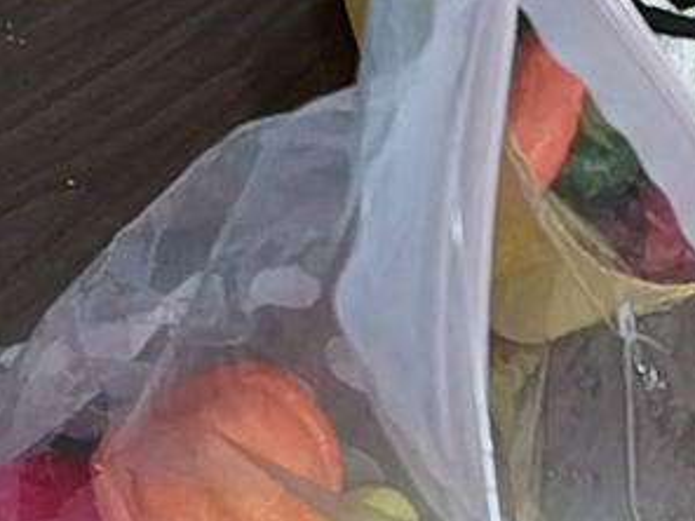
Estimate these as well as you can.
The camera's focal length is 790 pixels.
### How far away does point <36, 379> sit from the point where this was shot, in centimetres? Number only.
29.5

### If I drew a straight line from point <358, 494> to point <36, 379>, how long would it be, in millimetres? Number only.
139

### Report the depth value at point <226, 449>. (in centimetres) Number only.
24.6

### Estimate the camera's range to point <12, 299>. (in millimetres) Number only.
336

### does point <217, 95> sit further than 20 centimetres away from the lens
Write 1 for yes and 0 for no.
1

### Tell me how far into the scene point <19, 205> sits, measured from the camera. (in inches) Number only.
13.9

